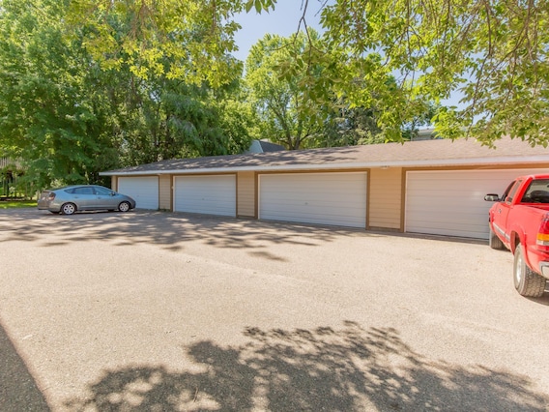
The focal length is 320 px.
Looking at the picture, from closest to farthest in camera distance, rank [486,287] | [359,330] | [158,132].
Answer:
[359,330]
[486,287]
[158,132]

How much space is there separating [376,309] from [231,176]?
11.5m

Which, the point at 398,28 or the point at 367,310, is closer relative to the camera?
the point at 367,310

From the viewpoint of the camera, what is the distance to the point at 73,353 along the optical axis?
2.64 m

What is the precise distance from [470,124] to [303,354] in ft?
17.2

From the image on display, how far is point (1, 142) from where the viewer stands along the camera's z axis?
59.4 feet

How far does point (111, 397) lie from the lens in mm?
2113

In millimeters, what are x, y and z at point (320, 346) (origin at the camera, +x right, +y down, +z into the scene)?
(415, 1283, 2930)

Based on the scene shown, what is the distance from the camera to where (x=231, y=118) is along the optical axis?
25.7 meters

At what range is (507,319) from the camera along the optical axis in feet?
12.0

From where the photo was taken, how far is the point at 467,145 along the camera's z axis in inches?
410

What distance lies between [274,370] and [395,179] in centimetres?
922

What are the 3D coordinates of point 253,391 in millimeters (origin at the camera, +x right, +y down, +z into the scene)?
(-150, 1315, 2264)

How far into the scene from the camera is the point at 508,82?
4932mm

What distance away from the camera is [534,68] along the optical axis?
176 inches

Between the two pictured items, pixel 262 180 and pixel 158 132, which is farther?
pixel 158 132

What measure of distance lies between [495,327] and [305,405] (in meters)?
2.49

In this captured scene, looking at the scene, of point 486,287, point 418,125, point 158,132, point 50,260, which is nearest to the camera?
point 486,287

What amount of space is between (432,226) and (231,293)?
7976 mm

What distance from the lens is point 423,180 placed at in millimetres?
10150

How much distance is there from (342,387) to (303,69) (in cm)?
342

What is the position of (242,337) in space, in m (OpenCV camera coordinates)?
(-0.31, 1.26, 3.06)

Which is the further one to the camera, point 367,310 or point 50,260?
point 50,260
